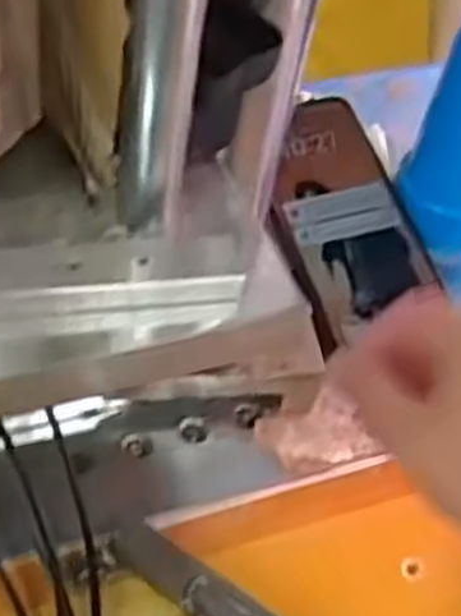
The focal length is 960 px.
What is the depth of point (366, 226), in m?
0.54
